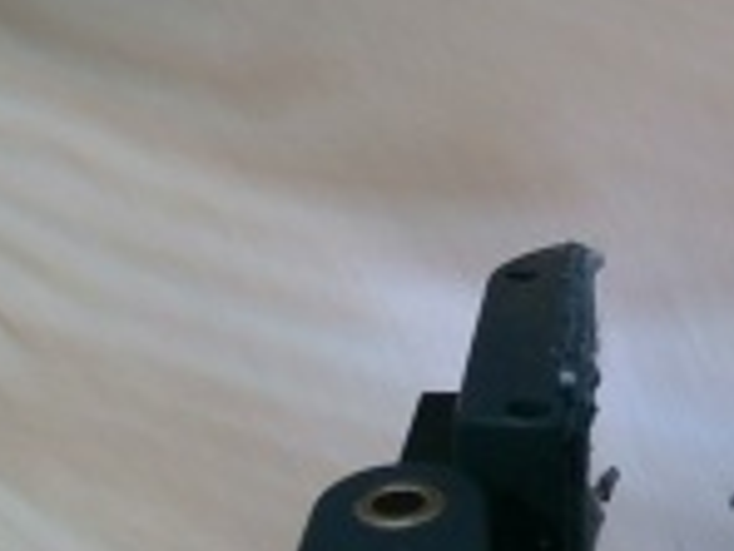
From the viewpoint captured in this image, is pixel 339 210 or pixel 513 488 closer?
pixel 513 488

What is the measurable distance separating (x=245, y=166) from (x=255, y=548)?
6.7cm

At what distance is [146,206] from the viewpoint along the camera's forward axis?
0.615ft

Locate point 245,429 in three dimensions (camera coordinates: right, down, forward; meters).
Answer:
(-0.016, 0.022, 0.159)

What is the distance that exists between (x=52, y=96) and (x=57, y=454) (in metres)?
0.072

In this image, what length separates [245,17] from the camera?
208 mm

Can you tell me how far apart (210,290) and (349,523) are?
0.344 ft

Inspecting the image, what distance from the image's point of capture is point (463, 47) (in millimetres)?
192

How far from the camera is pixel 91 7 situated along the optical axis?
21.9 cm

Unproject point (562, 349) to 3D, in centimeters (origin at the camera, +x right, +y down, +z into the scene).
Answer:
(1.6, 0.6, 8.6)

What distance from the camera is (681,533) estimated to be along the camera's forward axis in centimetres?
13.4

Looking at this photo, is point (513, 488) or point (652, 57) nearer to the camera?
point (513, 488)

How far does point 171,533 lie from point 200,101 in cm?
7.9

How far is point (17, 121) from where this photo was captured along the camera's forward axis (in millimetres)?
205

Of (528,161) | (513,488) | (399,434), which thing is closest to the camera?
(513,488)

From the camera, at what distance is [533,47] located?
0.188 m

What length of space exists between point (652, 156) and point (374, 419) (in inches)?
2.41

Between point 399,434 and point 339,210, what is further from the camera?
point 339,210

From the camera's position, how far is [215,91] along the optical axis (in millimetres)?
199

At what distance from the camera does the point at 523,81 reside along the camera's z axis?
0.605 ft

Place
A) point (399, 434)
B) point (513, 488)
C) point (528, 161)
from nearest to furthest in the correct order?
point (513, 488), point (399, 434), point (528, 161)

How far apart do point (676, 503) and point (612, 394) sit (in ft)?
0.061

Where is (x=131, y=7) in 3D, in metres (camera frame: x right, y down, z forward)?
(-0.042, -0.050, 0.216)
